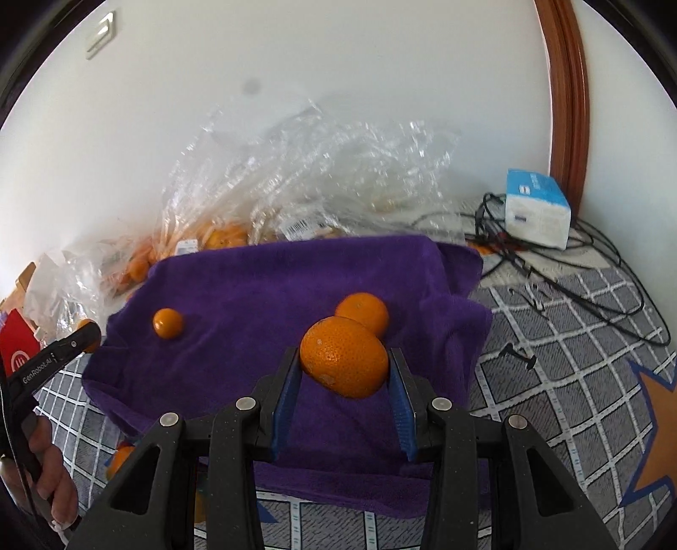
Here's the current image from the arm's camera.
If the robot picked up the blue-white tissue pack, it would carry it to the large orange @ 342,356 by moving it to the left in the frame.
Looking at the image, the blue-white tissue pack is positioned relative to the large orange @ 342,356 in this vertical direction: up.
Horizontal move in the image needed to bring the purple towel @ 250,302 to the small orange fruit @ 363,308: right.
